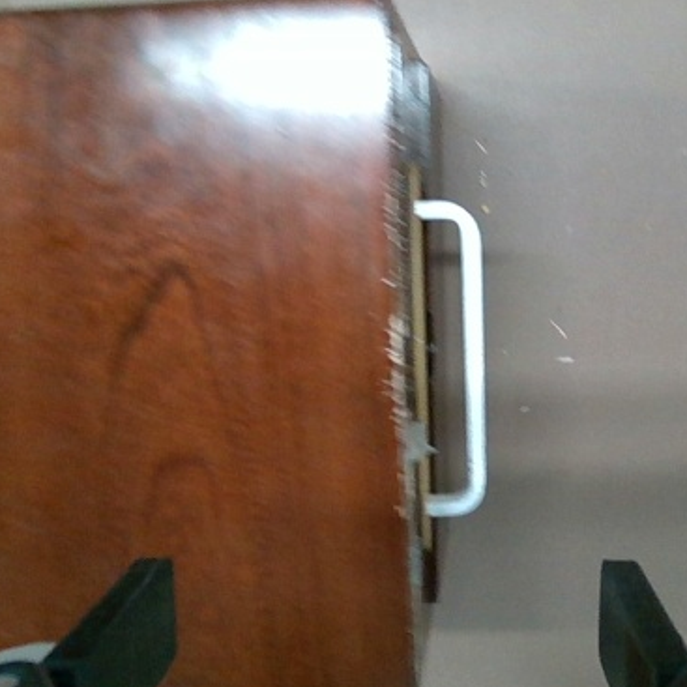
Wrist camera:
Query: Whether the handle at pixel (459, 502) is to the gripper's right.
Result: Yes
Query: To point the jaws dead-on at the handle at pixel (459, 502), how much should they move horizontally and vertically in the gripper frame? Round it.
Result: 2 cm to the right and 6 cm down
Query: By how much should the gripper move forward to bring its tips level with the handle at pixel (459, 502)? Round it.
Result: 22 cm
